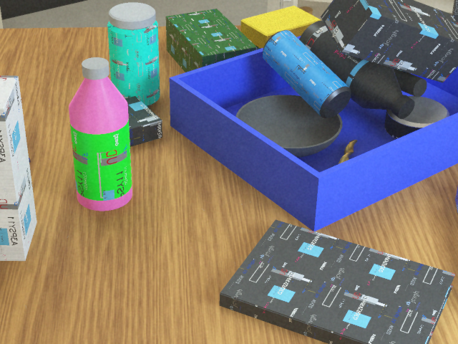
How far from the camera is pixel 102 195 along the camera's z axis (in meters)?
1.032

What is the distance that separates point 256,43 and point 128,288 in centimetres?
61.1

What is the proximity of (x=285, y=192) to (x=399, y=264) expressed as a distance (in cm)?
16.8

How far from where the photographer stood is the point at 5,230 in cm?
93.9

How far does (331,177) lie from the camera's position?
38.99 inches

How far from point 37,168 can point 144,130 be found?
0.149 m

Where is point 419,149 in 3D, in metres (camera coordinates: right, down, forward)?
(0.236, -0.028, 1.077)

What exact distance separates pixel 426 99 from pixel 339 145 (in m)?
0.147

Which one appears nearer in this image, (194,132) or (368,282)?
(368,282)

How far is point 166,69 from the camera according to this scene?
1359 millimetres

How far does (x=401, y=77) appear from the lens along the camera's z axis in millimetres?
1224

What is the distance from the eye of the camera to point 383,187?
3.494ft

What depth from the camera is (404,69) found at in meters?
1.189

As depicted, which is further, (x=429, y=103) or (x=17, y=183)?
(x=429, y=103)

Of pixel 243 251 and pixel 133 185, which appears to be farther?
pixel 133 185

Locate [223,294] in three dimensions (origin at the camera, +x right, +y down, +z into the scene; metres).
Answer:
(-0.006, 0.126, 0.899)

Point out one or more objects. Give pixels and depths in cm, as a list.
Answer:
- bowl (291,123): 120.8 cm
- jar (134,51): 119.7 cm

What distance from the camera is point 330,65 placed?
1.205m
